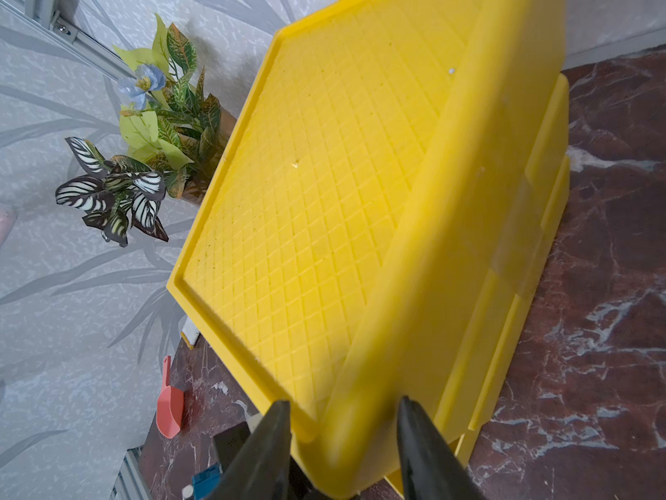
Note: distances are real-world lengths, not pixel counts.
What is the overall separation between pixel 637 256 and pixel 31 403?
917mm

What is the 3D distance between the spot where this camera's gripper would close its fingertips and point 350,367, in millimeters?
15

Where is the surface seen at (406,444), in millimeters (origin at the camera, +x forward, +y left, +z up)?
(80, -21, -52)

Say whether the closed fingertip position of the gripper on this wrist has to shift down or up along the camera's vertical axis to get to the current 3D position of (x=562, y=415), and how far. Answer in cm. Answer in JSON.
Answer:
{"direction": "down", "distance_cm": 7.2}

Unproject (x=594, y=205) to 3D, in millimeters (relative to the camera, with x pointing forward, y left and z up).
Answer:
(242, -233, 37)

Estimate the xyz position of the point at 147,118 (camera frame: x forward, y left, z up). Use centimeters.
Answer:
(34.6, 22.2, 14.7)

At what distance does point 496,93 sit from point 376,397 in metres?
0.104

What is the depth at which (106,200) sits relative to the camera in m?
0.382

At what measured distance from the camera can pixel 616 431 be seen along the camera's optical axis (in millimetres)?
196

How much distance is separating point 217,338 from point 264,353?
36mm

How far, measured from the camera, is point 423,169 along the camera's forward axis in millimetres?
98

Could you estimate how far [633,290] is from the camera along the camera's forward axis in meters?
0.211

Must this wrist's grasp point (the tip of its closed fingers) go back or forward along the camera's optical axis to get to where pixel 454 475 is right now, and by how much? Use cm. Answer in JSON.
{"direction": "back", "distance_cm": 3.3}

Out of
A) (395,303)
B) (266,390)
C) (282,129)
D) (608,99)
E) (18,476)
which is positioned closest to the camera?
(395,303)

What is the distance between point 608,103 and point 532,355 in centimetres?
23.2

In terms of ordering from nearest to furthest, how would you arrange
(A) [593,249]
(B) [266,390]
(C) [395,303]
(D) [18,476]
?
1. (C) [395,303]
2. (B) [266,390]
3. (A) [593,249]
4. (D) [18,476]

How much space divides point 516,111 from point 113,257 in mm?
746

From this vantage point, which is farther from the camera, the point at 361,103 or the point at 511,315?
the point at 511,315

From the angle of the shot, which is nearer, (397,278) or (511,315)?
(397,278)

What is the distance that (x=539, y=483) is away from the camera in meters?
0.214

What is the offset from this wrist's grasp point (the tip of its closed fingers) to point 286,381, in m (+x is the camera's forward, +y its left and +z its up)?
(0.021, 0.023, 0.001)

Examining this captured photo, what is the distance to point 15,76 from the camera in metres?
0.501

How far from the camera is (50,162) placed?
540 mm

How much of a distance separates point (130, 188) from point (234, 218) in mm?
311

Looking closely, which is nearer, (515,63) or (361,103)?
(515,63)

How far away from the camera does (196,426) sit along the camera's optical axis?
1.702ft

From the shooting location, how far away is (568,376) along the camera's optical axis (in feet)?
0.726
